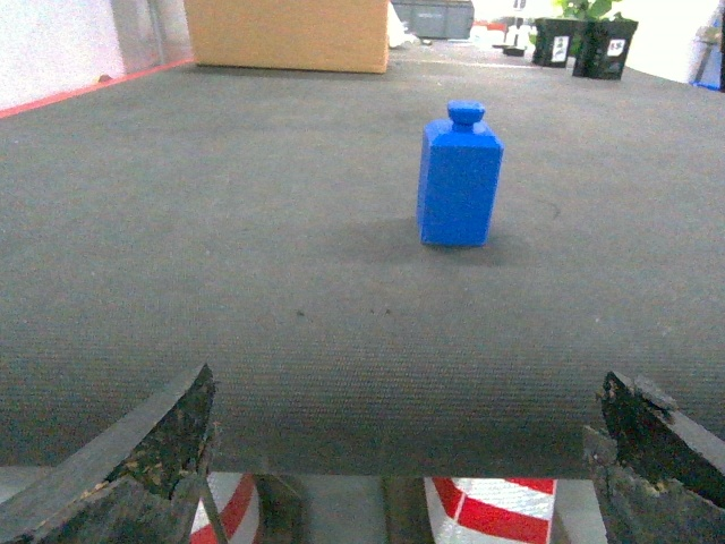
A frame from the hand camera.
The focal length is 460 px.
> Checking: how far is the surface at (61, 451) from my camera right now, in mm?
215 mm, roughly.
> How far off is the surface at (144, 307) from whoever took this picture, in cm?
Its depth is about 25.0 cm.
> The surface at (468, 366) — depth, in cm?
That's 22.7 cm.
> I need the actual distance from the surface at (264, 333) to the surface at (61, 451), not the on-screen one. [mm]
About 107 mm, straight-line.
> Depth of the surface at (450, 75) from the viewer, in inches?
The surface at (450, 75) sits about 43.8 in away.
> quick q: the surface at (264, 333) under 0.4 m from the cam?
Yes
